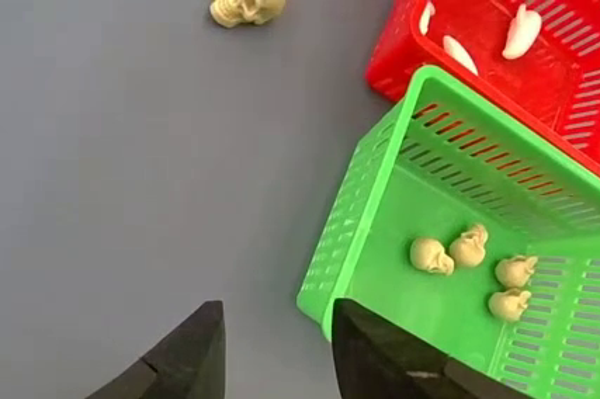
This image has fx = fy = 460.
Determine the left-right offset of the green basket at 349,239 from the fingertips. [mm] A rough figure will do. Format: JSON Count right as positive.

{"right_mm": 33}

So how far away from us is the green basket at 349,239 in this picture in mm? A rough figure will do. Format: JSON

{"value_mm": 171}

